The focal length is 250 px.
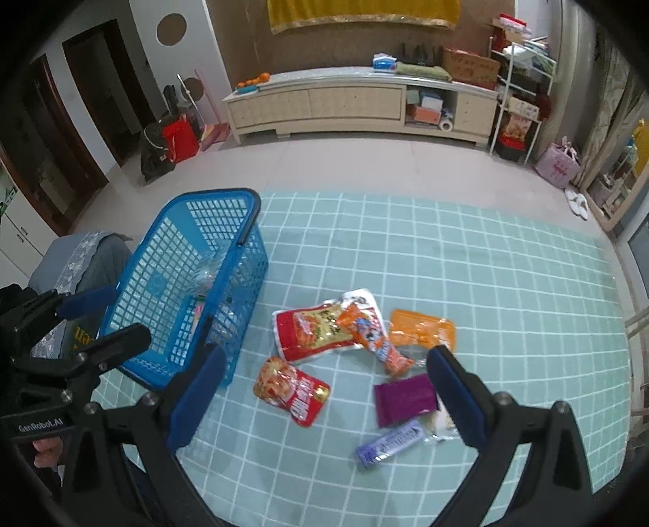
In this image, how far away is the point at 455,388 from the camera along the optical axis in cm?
7.5

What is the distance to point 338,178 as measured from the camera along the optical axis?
113.0cm

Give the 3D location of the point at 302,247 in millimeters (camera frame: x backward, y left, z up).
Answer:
(-387, 38, 43)

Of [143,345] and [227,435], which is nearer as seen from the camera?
[143,345]

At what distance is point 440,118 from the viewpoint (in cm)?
113.9

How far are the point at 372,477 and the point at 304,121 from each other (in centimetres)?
159.5

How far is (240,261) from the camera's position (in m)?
0.249

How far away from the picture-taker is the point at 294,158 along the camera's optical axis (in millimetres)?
1262

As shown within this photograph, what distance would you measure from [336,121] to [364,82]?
0.306 m

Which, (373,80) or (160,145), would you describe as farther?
(160,145)

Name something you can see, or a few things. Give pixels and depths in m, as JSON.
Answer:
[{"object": "teal checked bench", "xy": [466, 259], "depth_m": 0.343}]

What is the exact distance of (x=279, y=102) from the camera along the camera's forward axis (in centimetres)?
118.5

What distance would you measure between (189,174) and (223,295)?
1.573 meters

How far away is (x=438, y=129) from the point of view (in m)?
1.189

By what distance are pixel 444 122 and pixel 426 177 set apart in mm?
474

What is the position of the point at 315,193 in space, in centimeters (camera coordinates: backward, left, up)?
(-45.0, 2.1, 15.3)

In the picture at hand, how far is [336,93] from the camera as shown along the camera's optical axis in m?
1.105

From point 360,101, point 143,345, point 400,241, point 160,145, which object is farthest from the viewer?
point 160,145
